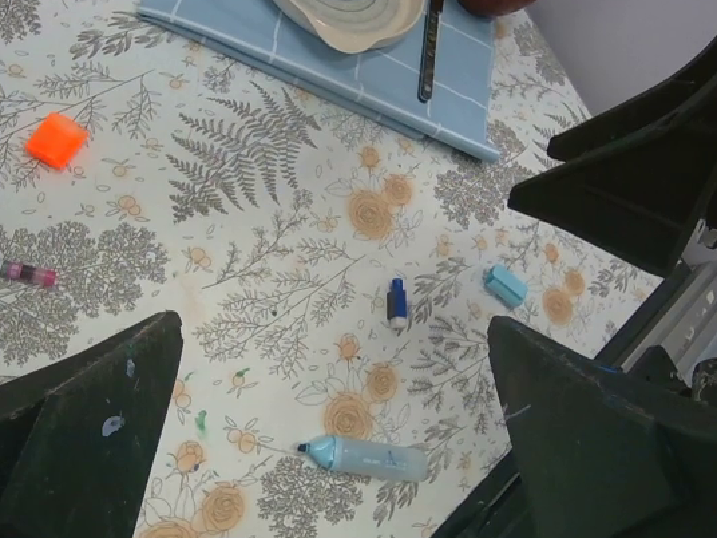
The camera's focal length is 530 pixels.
From the camera's point of view, how much farther is the light blue cap located at (504, 287) than pixel (273, 265)?
Something like 86 mm.
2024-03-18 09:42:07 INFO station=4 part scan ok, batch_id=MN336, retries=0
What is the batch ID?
MN336
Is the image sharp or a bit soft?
A bit soft
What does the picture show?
Dark gripper fingers reach over a floral-patterned surface with an orange block, a light-blue marker and a few other small items, with a dish on a blue cloth at the top.
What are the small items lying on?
A pale surface with a floral and fern pattern
Give me the direct distance from the dark blue cap located at (397, 303) to the point located at (56, 139).
About 272 mm.
